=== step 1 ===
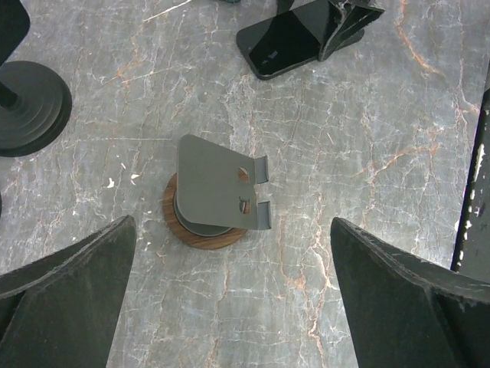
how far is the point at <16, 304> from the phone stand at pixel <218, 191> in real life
Around 202 mm.
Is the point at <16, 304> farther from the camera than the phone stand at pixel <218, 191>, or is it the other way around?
The phone stand at pixel <218, 191>.
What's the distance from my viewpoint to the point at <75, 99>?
Around 369 mm.
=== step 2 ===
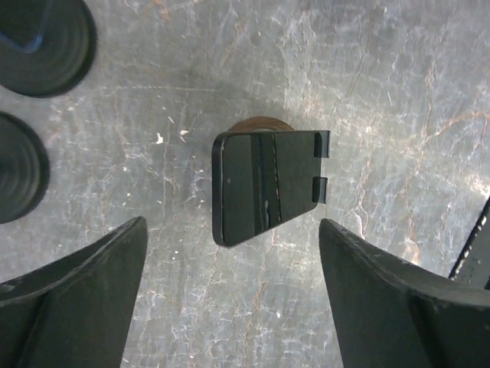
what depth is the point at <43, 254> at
Around 338 mm.
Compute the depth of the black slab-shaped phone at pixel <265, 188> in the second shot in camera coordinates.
Around 231 mm.
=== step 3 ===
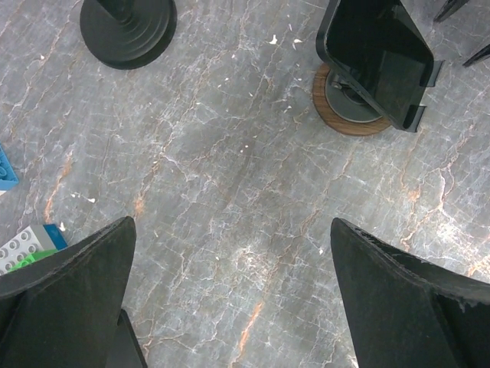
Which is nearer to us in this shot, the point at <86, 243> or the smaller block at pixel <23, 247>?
The point at <86, 243>.
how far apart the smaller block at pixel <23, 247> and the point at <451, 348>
Around 380 mm.
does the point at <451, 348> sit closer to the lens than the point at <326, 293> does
Yes.
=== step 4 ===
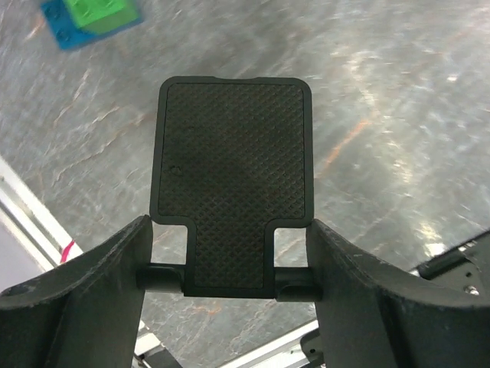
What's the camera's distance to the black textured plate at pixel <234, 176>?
Around 144 mm.
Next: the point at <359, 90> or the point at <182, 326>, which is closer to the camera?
The point at <359, 90>.
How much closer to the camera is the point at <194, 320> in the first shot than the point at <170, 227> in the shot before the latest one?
51 mm.
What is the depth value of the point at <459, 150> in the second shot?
Around 355 mm.
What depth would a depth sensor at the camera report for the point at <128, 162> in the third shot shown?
Around 368 mm.
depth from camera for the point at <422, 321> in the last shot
Around 61 mm.
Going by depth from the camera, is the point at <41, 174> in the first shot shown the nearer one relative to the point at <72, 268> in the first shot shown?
No.
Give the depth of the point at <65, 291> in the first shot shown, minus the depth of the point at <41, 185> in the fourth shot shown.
-206 mm.
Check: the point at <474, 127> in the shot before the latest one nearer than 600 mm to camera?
Yes.
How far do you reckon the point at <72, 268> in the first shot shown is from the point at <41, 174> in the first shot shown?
Around 303 mm.
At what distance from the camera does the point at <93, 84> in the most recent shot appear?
Around 270 mm.
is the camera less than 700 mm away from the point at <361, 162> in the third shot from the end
Yes.
